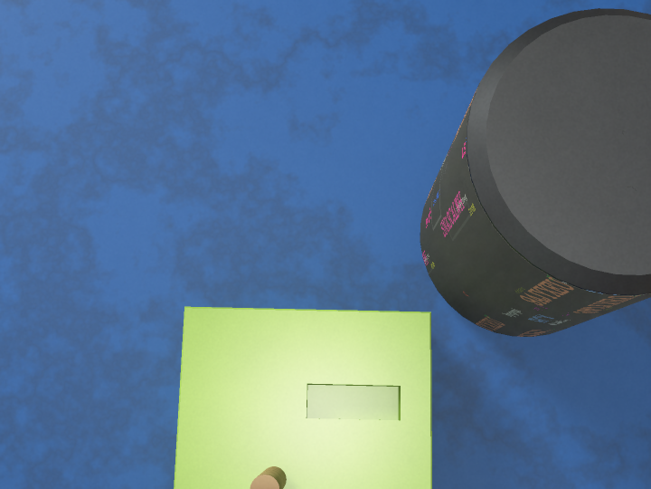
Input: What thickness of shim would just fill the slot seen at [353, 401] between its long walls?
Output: 1.1 cm
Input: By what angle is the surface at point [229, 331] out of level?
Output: 0°
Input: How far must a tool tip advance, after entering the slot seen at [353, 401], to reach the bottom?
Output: 0.9 cm
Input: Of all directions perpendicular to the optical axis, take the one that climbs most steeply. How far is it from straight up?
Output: 78°
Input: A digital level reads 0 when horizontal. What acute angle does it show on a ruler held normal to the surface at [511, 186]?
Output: 90°
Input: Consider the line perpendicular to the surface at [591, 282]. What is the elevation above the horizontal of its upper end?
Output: 45°
